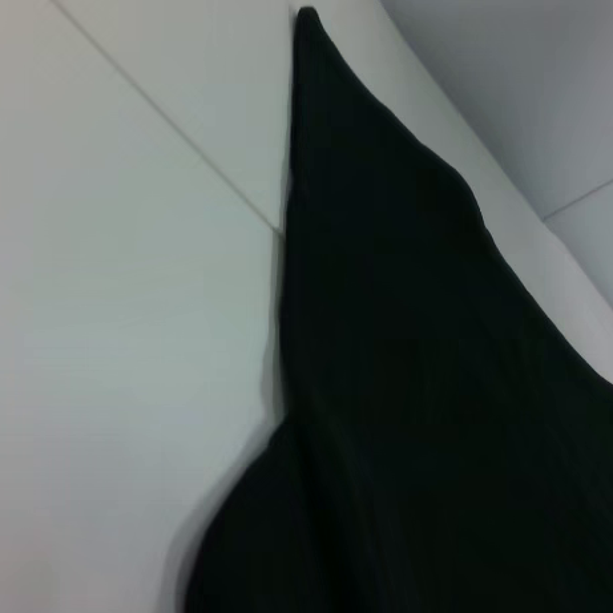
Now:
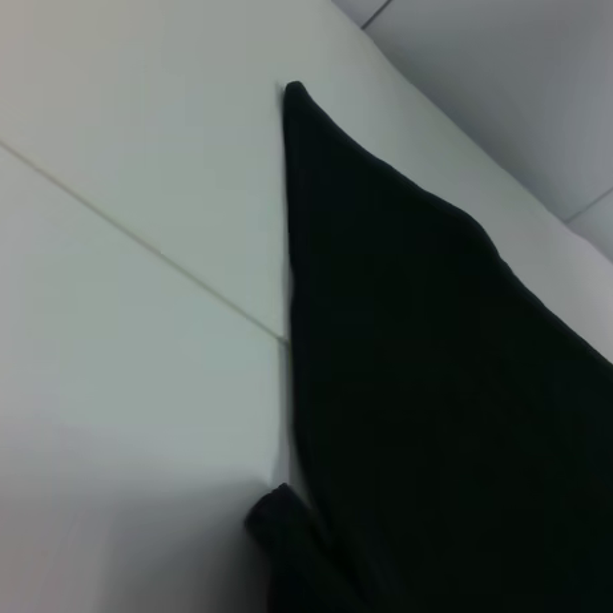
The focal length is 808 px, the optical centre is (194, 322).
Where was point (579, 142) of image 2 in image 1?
[568, 141]
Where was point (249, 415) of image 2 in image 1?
[239, 286]
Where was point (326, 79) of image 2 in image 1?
[337, 22]
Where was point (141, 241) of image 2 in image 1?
[147, 96]
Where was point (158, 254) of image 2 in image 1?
[163, 114]
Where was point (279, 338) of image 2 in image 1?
[274, 229]
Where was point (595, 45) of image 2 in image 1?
[598, 44]
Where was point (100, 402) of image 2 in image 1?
[92, 225]
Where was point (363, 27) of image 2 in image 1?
out of view
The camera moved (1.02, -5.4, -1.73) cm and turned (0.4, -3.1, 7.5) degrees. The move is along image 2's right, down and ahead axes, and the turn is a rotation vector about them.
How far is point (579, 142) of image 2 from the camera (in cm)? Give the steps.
Same point in image 1: (568, 141)
Lens distortion: small
Corrected for the turn = (568, 141) rotated by (-0.4, 3.1, -7.5) degrees = (594, 91)
Shift in y = 91 - 142 = -51 px
Pixels from centre = 91 - 322 = -231 px
Depth = (focal length × move down - pixels from centre × move ahead) / shift = (808 × (-5.4) - (-231) × (-1.73)) / (-51) = (-4363.2 - 399.63) / (-51) = -4762.83 / (-51) = 93.4 cm
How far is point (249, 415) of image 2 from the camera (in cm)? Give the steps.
Same point in image 1: (239, 286)
Lens distortion: small
Corrected for the turn = (239, 286) rotated by (-0.4, 3.1, -7.5) degrees = (278, 283)
Shift in y = 283 - 415 = -132 px
Pixels from centre = 283 - 322 = -39 px
Depth = (focal length × move down - pixels from centre × move ahead) / shift = (808 × (-5.4) - (-39) × (-1.73)) / (-132) = (-4363.2 - 67.47) / (-132) = -4430.67 / (-132) = 33.6 cm
